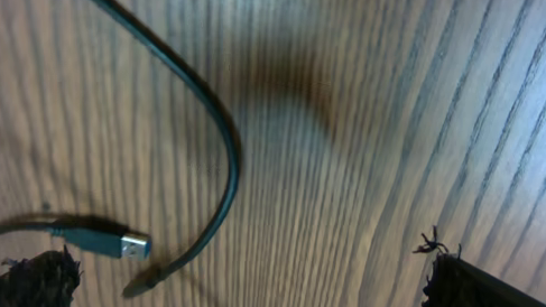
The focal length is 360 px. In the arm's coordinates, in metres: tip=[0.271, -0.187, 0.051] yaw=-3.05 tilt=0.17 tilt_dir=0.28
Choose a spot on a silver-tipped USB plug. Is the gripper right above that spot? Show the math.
Silver-tipped USB plug: pixel (126, 243)
Spot straight below the gripper: (280, 160)
Offset right in the picture ≈ -0.073 m
Offset up in the picture ≈ -0.051 m
Picture right, in the arm's axes = (cos(yaw), sin(yaw)) = (cos(-3.05), sin(-3.05)) = (-0.996, -0.091)
Picture up, in the arm's axes = (-sin(yaw), cos(yaw)) = (0.091, -0.996)
Move = offset right × picture right + offset up × picture up = -0.073 × (-0.996, -0.091) + (-0.051) × (0.091, -0.996) = (0.068, 0.057) m
Goal = tip + move = (0.271, -0.187) + (0.068, 0.057) = (0.339, -0.130) m
Length of the move = √(0.068² + 0.057²) = 0.089 m
Lined up (within 0.02 m)? 0.089 ≥ 0.02, so no
